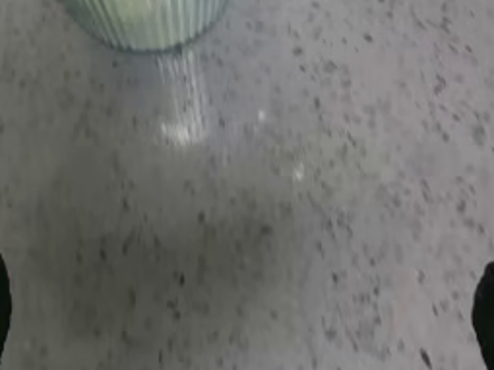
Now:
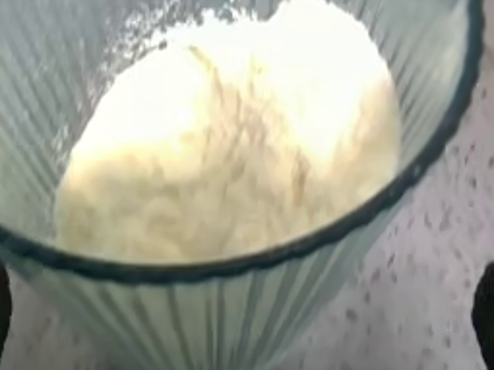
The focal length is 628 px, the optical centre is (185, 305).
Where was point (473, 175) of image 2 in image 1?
out of view
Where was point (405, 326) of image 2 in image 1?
out of view
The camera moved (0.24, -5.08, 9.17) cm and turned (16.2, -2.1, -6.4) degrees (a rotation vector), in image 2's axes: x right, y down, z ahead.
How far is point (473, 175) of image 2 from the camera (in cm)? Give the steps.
In image 1: out of view, so can't triangulate
Depth ≈ 19.3 cm
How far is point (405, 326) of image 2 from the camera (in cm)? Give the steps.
In image 1: out of view, so can't triangulate
Depth ≈ 17.9 cm
